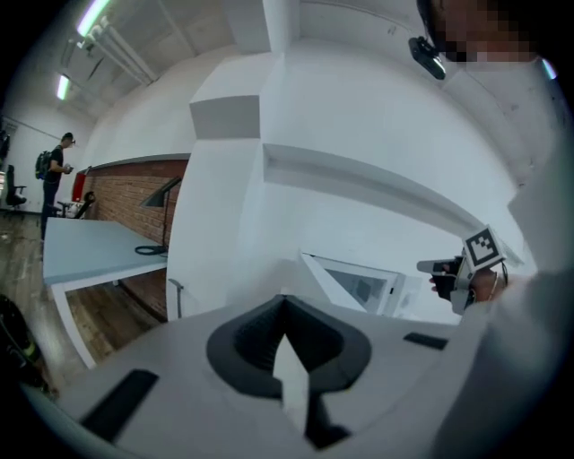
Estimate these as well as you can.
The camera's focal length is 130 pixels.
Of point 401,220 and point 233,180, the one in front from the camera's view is point 233,180.
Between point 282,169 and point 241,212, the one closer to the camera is point 241,212.
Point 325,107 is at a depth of 0.59 meters.
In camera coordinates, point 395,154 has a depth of 0.56 meters.
